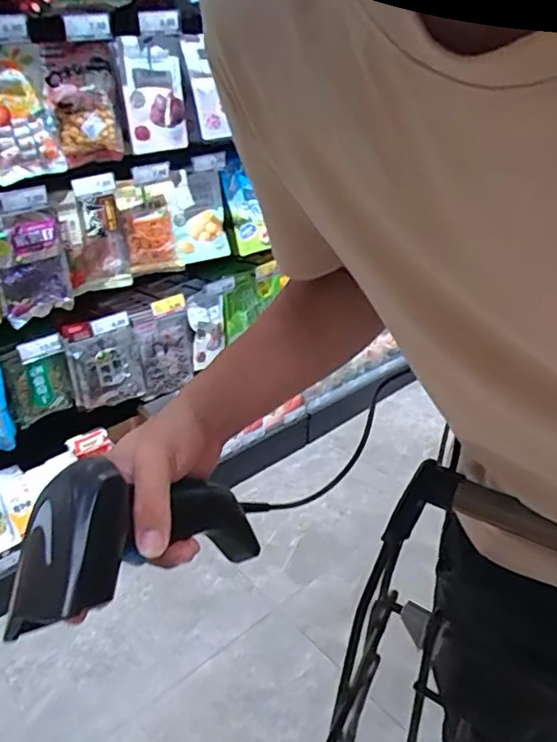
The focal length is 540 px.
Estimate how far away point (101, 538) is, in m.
0.30
